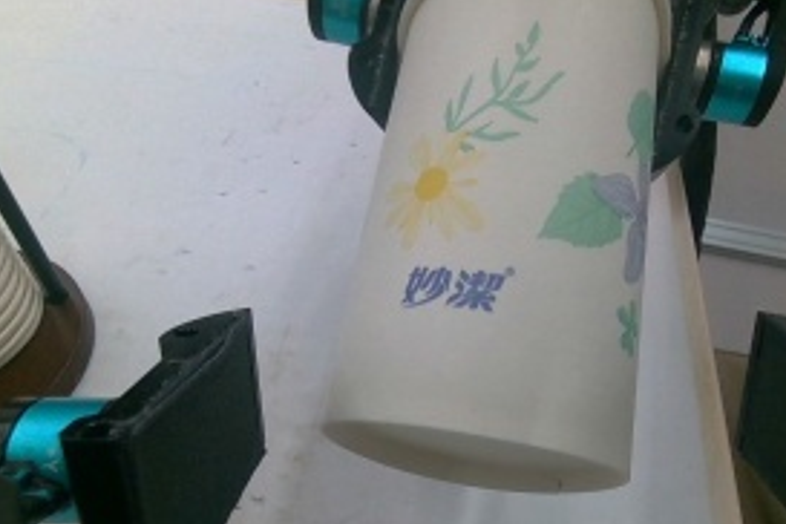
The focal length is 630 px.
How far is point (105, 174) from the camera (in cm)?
31.7
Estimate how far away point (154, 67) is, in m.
0.388
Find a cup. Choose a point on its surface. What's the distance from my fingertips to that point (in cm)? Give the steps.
Where the fingertips would meet: pixel (500, 374), depth ≈ 11.2 cm
Cup: pixel (502, 254), depth ≈ 9.1 cm
Forward = object depth - fingertip depth = 9.1 - 11.2 = -2.1 cm
Right of the fingertips ≈ -0.2 cm
Down from the fingertips ≈ -1.9 cm
Straight-line distance = sqrt(forward^2 + right^2 + down^2) = sqrt((-2.1)^2 + (-0.2)^2 + (-1.9)^2) = 2.8 cm
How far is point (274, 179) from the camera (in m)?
0.320
